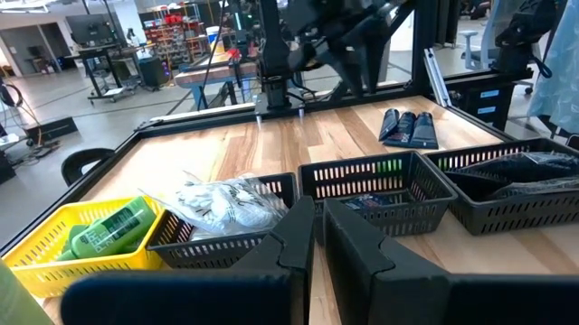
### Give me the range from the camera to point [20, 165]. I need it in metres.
3.326

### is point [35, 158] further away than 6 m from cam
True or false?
false

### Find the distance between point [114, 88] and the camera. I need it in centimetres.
449.3

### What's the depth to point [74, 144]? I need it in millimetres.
3338

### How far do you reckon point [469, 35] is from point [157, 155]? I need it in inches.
114.6

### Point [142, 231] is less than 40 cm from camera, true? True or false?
true

